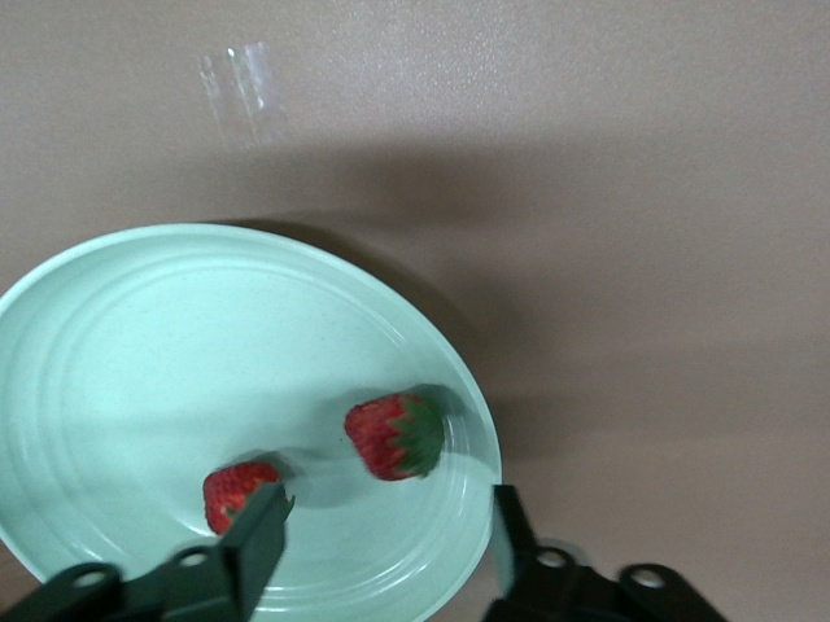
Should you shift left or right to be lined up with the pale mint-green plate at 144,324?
left
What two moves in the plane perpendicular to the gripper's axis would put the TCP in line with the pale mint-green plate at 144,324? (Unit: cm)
left by 9.0, up by 5.7
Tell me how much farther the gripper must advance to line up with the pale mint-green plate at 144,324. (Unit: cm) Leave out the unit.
2.4
